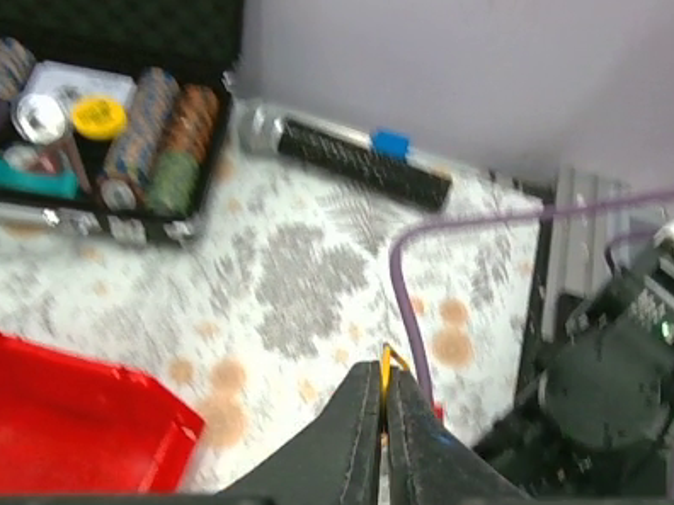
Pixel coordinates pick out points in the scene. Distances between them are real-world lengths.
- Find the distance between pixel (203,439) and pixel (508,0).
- Roughly 49 cm
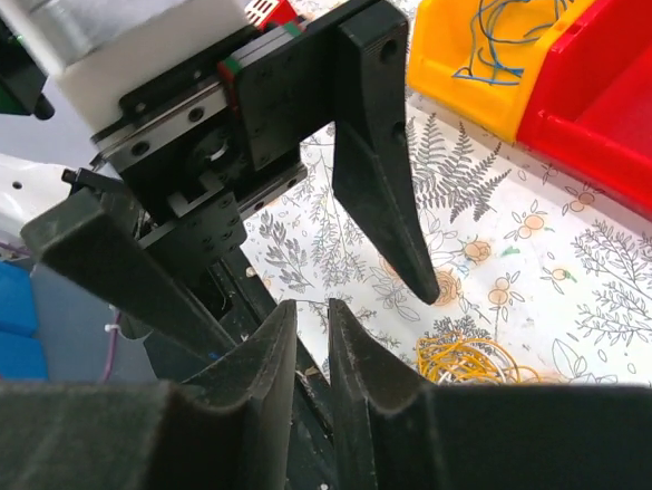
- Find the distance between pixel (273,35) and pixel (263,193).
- Roughly 8 cm
